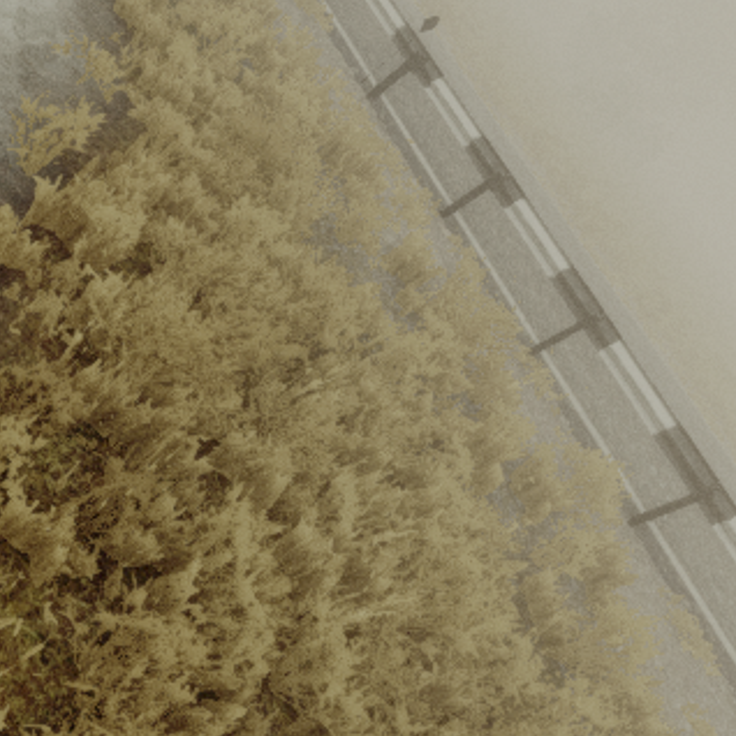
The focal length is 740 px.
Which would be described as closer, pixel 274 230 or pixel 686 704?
pixel 274 230

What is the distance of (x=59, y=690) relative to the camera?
9.61 ft

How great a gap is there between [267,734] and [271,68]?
600 cm

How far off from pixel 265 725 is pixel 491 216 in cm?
870

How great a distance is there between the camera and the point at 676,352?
745 inches

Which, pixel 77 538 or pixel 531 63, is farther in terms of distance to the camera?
pixel 531 63

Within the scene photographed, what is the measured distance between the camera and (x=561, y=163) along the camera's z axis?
21.1 metres

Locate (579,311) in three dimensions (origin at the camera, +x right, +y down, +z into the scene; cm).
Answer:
(238, -75, 933)

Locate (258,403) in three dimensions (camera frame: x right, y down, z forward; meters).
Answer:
(-0.74, 0.21, 4.89)

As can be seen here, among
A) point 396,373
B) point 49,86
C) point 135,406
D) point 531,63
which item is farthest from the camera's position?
point 531,63

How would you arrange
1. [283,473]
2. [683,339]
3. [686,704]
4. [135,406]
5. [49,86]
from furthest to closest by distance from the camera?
[683,339], [686,704], [49,86], [283,473], [135,406]

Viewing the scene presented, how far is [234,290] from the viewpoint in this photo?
4690 millimetres

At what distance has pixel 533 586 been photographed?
618 cm

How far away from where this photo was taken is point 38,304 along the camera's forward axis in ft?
11.8

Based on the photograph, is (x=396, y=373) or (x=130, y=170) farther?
(x=396, y=373)

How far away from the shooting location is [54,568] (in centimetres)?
292

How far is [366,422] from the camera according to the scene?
219 inches

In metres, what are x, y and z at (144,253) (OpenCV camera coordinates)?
(-1.47, -0.75, 4.63)

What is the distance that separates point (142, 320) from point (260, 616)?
1.43 m

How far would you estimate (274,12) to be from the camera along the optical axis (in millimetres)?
8103
